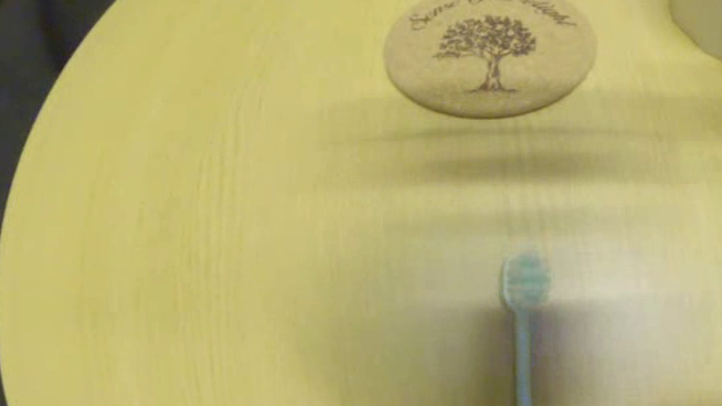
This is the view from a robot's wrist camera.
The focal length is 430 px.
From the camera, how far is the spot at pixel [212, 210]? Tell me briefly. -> Maybe 184 millimeters.
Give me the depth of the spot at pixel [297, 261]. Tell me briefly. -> Roughly 160 millimeters from the viewpoint.
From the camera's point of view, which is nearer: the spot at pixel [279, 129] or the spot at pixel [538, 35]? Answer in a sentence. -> It's the spot at pixel [538, 35].
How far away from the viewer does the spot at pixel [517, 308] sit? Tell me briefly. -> Estimated at 127 millimeters.
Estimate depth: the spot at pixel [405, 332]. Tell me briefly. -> 137 millimeters from the camera.
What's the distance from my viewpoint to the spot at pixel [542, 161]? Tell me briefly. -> Somewhere near 143 millimeters.
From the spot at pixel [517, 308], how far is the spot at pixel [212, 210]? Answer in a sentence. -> I get 136 millimeters.
